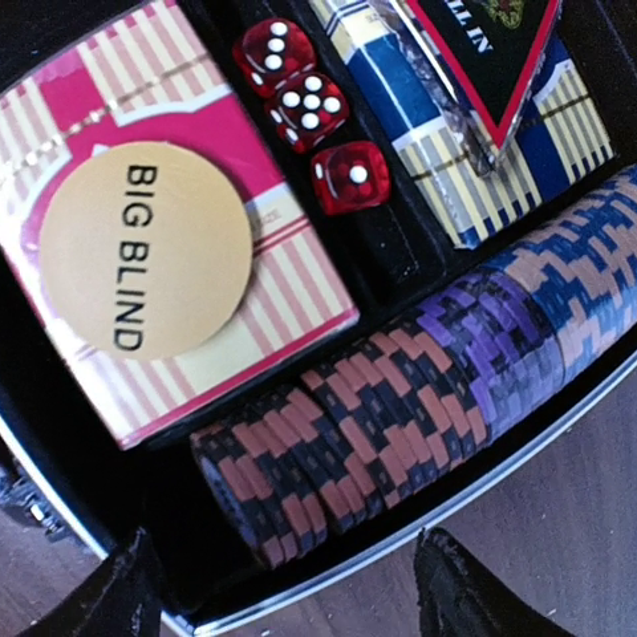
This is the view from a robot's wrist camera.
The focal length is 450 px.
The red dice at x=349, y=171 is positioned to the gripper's right.
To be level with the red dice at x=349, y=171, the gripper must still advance 44 mm.
